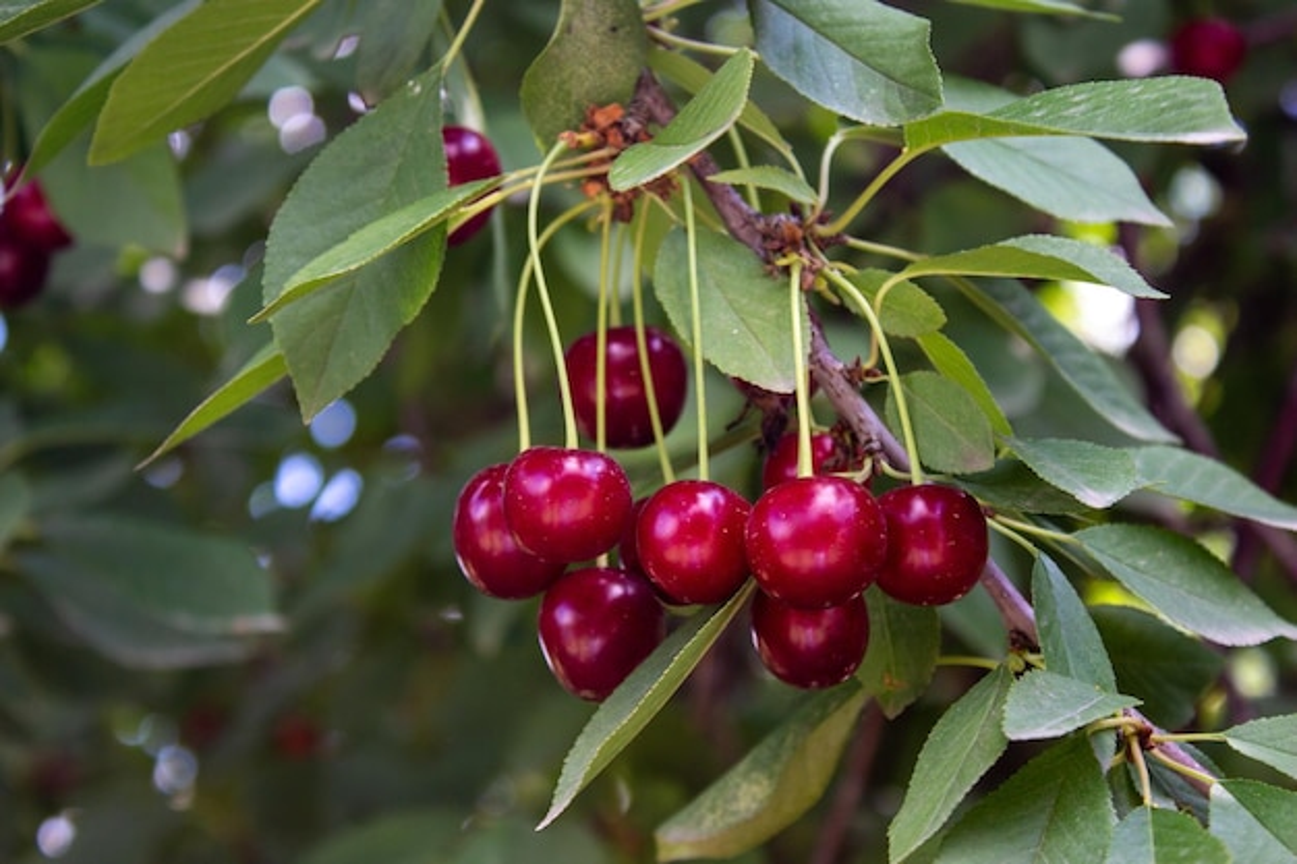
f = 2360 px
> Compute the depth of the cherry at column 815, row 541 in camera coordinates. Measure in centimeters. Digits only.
33.8
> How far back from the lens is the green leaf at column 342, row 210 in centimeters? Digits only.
39.3
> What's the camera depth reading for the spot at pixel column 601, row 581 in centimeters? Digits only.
38.0
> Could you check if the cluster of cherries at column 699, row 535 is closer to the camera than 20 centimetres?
no
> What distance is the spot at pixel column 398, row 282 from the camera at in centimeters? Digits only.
37.9
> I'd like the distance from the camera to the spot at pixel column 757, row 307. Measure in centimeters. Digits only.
36.5
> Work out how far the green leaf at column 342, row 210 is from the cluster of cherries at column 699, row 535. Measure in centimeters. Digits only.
8.8
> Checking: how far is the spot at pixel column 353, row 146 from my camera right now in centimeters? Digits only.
40.0
